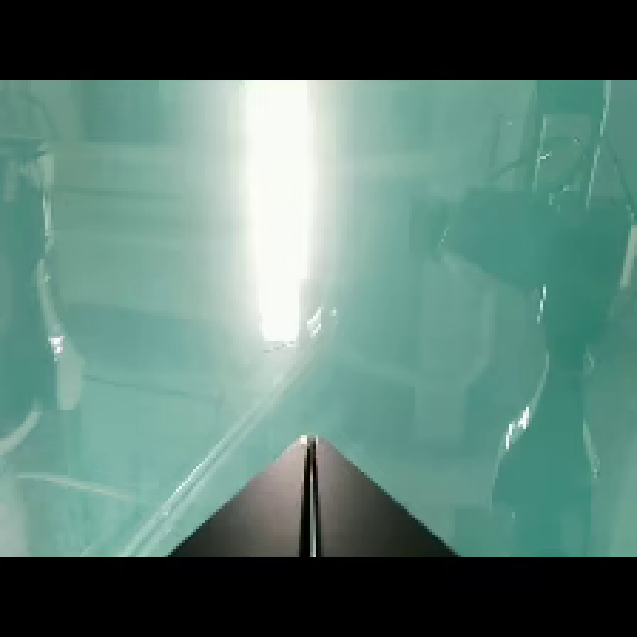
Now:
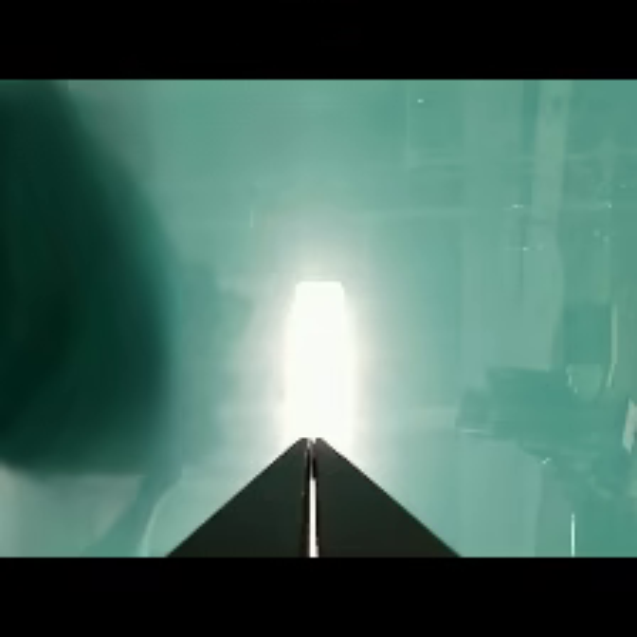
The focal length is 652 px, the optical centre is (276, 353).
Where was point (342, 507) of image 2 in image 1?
on the gripper
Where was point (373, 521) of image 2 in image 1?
on the gripper
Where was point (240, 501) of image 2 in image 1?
on the gripper
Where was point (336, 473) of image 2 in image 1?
on the gripper
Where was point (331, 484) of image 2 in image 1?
on the gripper
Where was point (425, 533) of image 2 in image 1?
on the gripper
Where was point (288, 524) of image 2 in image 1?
on the gripper
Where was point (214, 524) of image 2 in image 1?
on the gripper
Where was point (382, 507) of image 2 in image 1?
on the gripper
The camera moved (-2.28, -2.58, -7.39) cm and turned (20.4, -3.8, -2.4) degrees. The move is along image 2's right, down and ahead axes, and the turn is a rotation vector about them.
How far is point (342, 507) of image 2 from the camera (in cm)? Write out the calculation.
In image 1: it moves with the camera, so can't triangulate
Estimated depth ~ 12.2 cm
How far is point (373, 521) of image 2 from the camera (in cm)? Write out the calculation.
In image 1: it moves with the camera, so can't triangulate
Estimated depth ~ 11.5 cm
